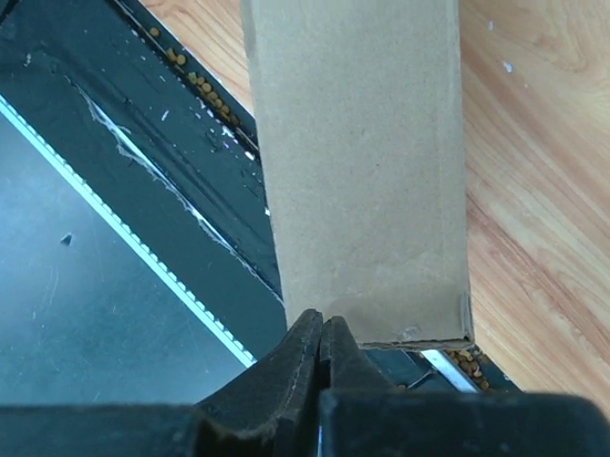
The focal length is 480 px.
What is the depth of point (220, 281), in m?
0.37
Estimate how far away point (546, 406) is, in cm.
3.5
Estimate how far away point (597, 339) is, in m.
0.32
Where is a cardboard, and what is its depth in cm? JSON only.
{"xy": [354, 60], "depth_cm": 13.0}
